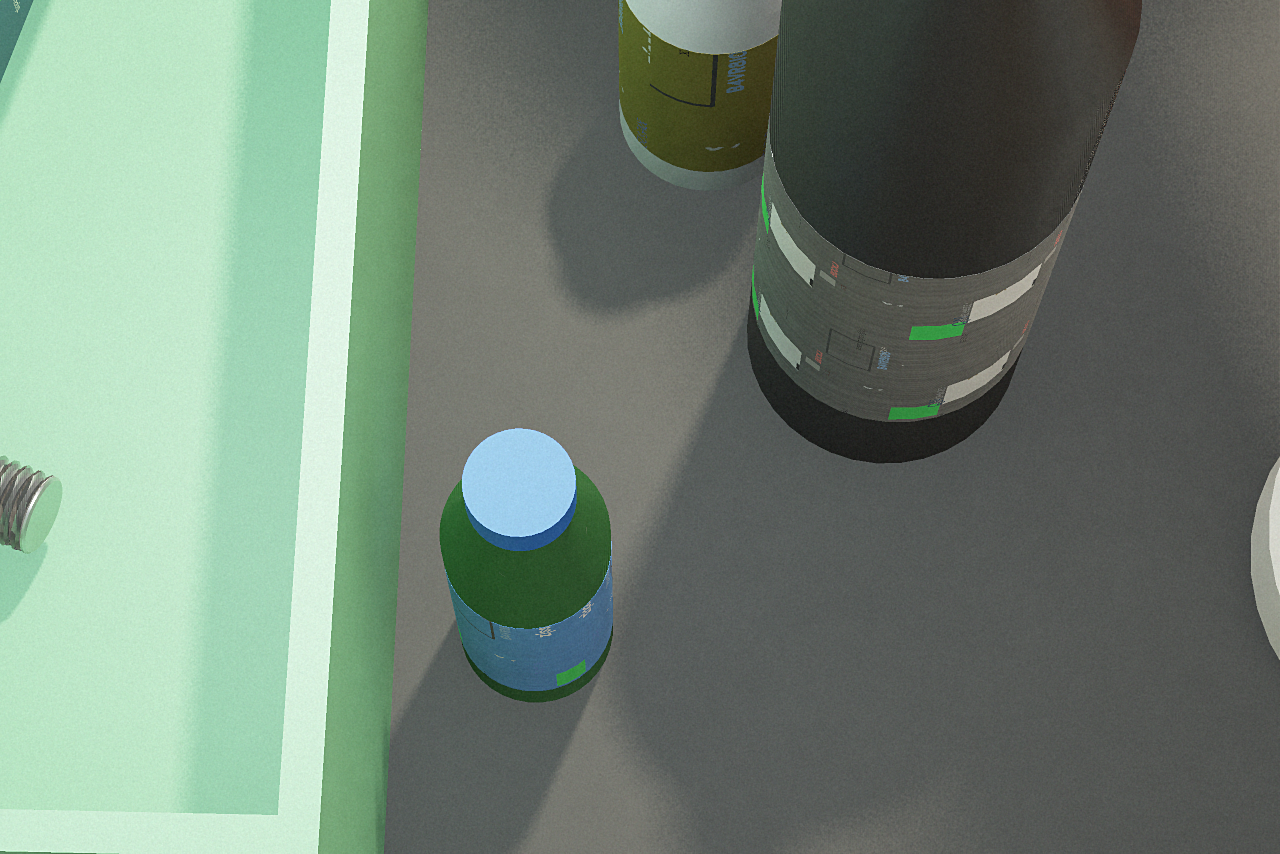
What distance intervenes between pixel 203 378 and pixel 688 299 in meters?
0.16

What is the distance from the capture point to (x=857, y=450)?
877 mm

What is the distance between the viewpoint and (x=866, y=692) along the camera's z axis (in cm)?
86.1

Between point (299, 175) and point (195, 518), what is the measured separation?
0.400 feet

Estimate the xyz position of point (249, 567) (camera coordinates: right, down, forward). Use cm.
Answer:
(-12.3, 4.4, 87.1)

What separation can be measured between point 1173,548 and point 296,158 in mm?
312

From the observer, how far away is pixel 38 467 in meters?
0.88

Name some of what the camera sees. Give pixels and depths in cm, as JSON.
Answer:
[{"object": "bottle", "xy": [529, 567], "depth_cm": 74.7}]

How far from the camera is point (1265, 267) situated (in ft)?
2.98

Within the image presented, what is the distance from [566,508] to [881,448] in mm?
174

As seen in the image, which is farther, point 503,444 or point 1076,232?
point 1076,232

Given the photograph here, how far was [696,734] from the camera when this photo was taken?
2.811 ft

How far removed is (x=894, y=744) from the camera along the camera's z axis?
2.808 ft

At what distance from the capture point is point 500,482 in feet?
2.39

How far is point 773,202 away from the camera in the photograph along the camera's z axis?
2.521 ft

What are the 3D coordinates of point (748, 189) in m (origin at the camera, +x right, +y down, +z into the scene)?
(0.036, -0.079, 0.917)

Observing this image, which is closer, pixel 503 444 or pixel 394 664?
pixel 503 444

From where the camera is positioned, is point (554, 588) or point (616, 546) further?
point (616, 546)
